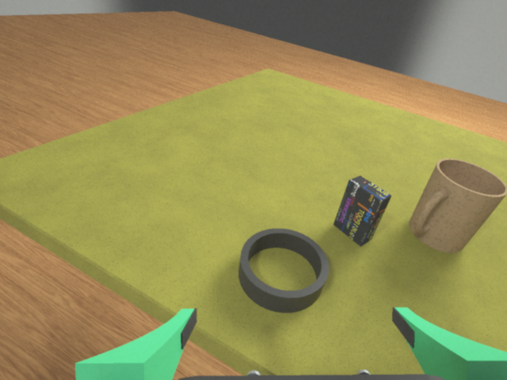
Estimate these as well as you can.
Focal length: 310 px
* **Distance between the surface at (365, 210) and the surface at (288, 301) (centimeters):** 14 cm
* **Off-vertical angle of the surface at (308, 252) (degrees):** 0 degrees
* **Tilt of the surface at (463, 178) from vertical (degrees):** 2 degrees
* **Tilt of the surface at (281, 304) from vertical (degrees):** 0 degrees
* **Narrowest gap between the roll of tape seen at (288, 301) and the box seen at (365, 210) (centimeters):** 7 cm
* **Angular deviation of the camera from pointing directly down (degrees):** 54 degrees
